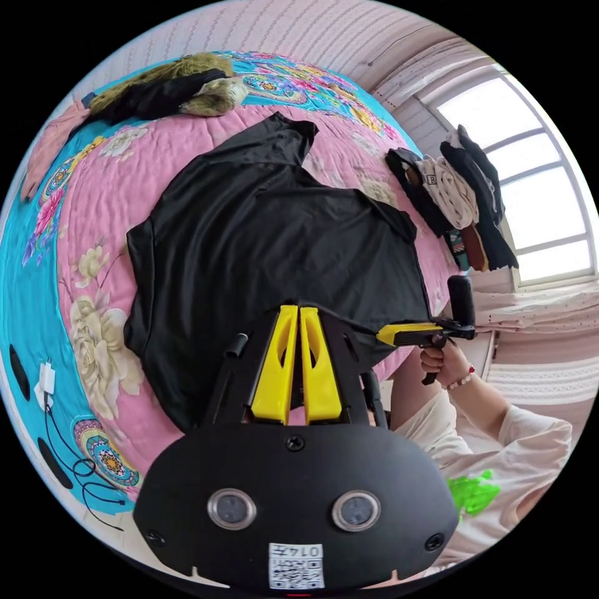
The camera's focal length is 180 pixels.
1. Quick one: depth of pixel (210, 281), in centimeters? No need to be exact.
24 cm.
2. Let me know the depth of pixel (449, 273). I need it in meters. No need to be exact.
0.65 m.
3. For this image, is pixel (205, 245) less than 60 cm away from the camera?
Yes.
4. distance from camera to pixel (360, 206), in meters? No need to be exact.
0.41 m.
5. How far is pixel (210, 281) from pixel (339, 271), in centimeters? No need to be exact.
24 cm.
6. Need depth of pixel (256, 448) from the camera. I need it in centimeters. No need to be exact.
4 cm.
